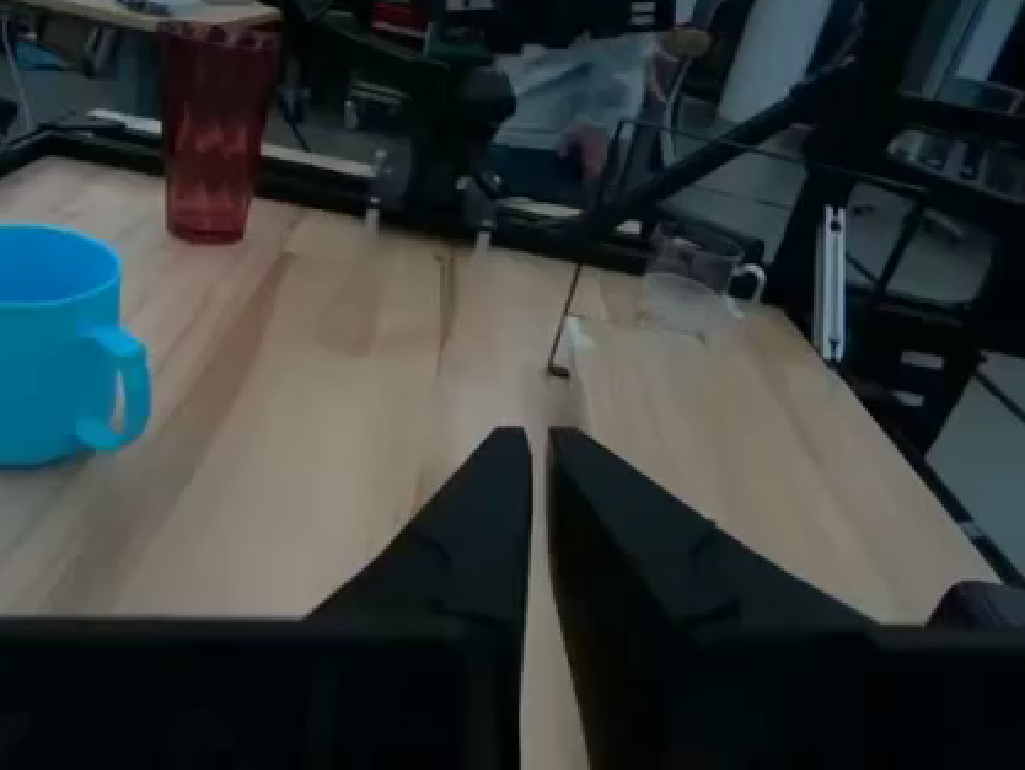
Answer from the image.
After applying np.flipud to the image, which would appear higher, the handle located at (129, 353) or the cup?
The handle
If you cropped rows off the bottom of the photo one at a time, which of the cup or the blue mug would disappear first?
The blue mug
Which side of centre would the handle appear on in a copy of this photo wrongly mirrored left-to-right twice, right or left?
Left
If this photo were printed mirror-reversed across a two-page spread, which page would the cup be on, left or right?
Right
